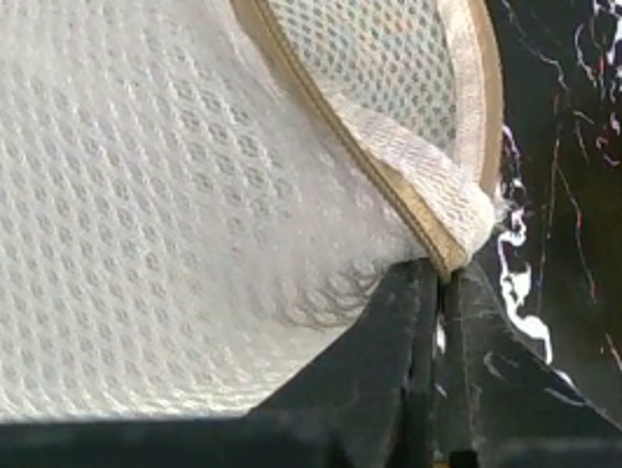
<question>How far apart are the point at (534, 221) and the point at (5, 307) in real space, point to point? Round it. Tell me briefly.</question>
<answer>Somewhere around 42 cm.</answer>
<question>How far apart are the point at (515, 190) and the point at (602, 167) in real space, point to point? Round it. Tell me briefly.</question>
<answer>Somewhere around 7 cm.</answer>
<question>How far apart are the point at (115, 300) and the point at (300, 246) in real space, point to point? Round it. Tell me briefly.</question>
<answer>Somewhere around 3 cm.</answer>
<question>How far off is the point at (602, 167) from whoever took this picture? Round it. Tell me briefly.</question>
<answer>Roughly 56 cm from the viewpoint.</answer>
<question>How far is the point at (534, 221) from where the picture was taken? Round it. Tell me briefly.</question>
<answer>About 54 cm.</answer>
<question>camera to the point at (5, 307) distance pls
Round it. Tell me briefly.</question>
<answer>Looks like 16 cm.</answer>
<question>nearer the camera? the point at (515, 190) or the point at (300, 246)
Tell me briefly.</question>
<answer>The point at (300, 246), by the look of it.</answer>
